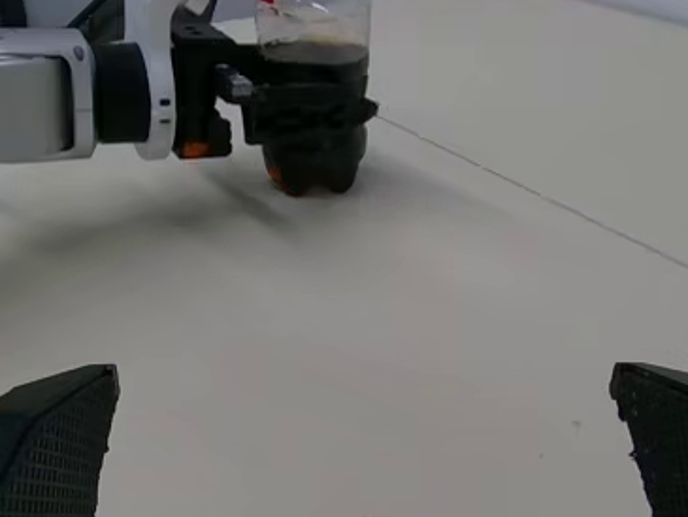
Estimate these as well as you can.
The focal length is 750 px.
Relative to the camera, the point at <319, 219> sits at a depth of 42 centimeters.
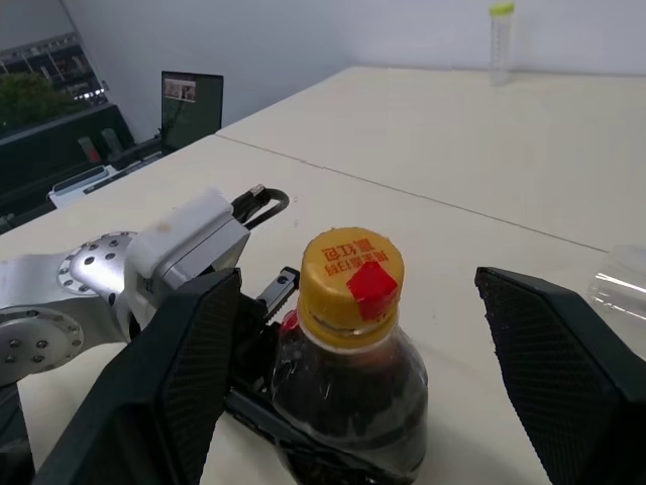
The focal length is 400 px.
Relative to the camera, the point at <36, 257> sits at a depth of 25 centimeters.
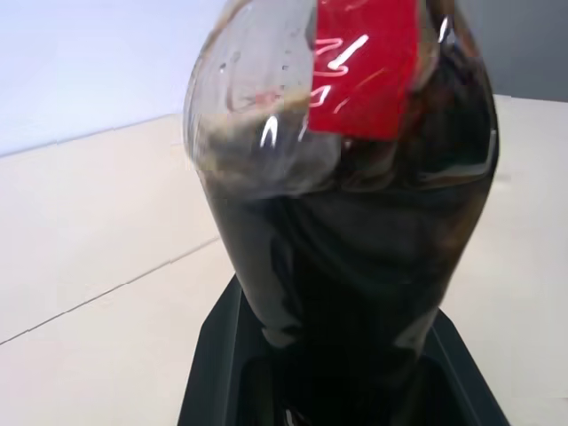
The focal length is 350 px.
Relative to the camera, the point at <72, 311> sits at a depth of 23 centimeters.
